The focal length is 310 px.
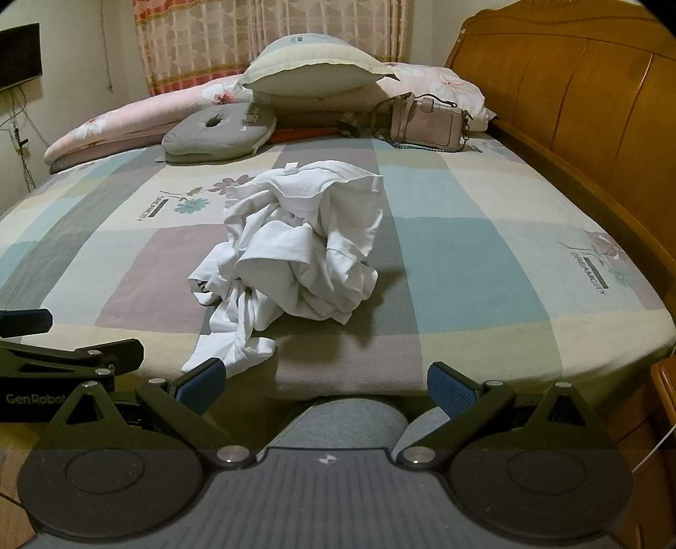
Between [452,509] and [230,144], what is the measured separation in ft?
2.719

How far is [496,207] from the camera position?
525 millimetres

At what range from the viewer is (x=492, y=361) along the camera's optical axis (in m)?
0.290

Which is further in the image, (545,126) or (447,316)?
(545,126)

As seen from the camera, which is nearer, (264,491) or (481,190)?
(264,491)

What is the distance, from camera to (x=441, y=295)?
36.0 cm

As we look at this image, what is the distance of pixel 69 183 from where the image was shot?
80.9 centimetres

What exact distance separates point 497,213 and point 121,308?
0.625 metres

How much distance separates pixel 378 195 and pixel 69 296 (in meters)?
0.481

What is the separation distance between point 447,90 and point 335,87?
0.394 metres

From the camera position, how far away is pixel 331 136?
33.27 inches

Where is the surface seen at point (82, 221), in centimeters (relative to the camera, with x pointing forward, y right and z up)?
(55.7, -56.6, 16.1)

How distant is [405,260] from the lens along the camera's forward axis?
1.343 ft

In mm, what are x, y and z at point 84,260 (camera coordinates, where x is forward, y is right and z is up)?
(446, -438, 55)

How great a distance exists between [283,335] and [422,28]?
8.993 feet

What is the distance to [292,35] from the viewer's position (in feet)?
2.599

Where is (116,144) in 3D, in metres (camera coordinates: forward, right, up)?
(0.954, -0.838, 0.584)

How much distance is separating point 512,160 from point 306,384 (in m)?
0.865

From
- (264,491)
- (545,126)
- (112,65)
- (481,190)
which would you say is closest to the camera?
(264,491)

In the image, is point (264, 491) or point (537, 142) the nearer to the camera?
point (264, 491)

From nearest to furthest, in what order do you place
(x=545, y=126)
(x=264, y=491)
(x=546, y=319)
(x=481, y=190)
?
(x=264, y=491) → (x=546, y=319) → (x=481, y=190) → (x=545, y=126)

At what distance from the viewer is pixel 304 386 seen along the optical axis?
0.295 metres

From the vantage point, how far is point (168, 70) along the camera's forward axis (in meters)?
1.937
